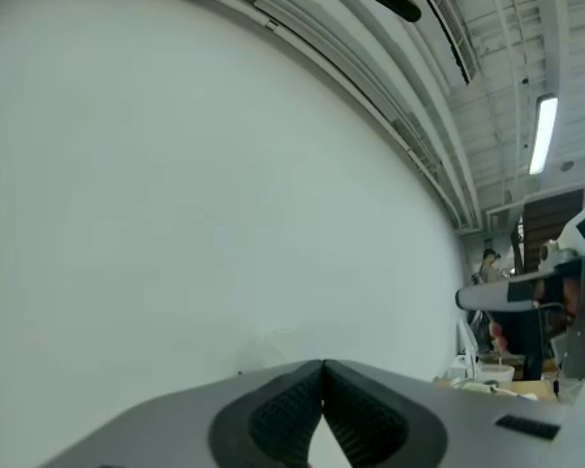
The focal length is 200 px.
<question>Please report the distance between the lens and the surface at (468, 157).</question>
<answer>171.1 cm</answer>
<question>What is the depth value of the surface at (339, 168)?</question>
<answer>82.0 cm</answer>
<question>depth from camera for the surface at (311, 341)</question>
<answer>47.5 cm</answer>
